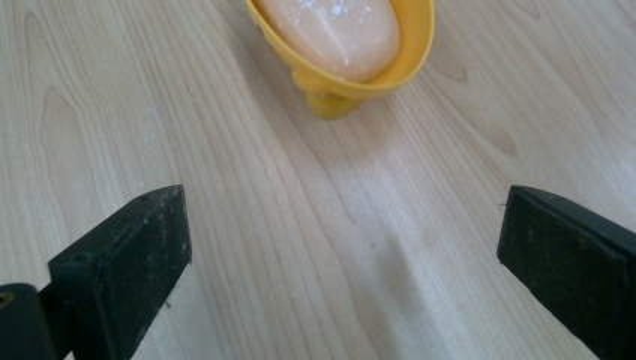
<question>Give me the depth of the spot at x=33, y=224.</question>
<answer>Close to 0.171 m.</answer>
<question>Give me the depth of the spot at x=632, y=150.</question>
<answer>Close to 0.173 m.</answer>
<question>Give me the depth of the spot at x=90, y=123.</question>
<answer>Close to 0.186 m.</answer>
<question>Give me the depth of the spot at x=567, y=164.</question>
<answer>Close to 0.172 m.</answer>
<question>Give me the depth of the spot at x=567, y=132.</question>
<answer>Close to 0.177 m.</answer>
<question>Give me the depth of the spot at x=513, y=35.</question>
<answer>Close to 0.195 m.</answer>
